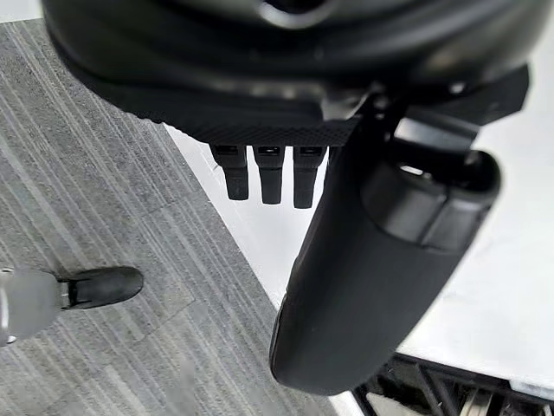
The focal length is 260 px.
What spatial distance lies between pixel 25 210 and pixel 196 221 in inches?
11.56

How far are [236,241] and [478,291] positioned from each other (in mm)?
499

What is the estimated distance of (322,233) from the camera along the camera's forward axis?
1.90 inches

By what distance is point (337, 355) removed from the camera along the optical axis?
6.0cm

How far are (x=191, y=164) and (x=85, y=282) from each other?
1.030 feet

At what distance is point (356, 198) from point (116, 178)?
61.6 cm

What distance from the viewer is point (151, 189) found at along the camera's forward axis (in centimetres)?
56.3

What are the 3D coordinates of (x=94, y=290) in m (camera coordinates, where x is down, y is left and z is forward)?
(0.127, 0.355, 0.472)

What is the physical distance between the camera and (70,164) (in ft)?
1.619

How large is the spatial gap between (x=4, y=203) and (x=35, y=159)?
9.1 cm

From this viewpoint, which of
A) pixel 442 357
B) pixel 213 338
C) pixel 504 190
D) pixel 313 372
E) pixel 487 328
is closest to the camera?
pixel 313 372

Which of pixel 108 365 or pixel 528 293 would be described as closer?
pixel 528 293

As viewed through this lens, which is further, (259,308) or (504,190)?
(259,308)

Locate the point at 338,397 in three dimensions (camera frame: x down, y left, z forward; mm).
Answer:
(456, -130, 671)

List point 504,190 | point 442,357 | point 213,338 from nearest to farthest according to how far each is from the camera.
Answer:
1. point 504,190
2. point 442,357
3. point 213,338

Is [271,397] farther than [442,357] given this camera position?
Yes

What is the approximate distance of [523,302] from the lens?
234mm

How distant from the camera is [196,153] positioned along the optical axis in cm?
56.2

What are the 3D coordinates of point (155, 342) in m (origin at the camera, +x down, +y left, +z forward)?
(0.247, 0.272, 0.528)

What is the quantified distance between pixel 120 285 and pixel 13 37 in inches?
20.25

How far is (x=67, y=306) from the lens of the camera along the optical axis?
1.449ft

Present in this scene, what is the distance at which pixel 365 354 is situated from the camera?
60 millimetres

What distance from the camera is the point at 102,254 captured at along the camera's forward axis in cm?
50.1
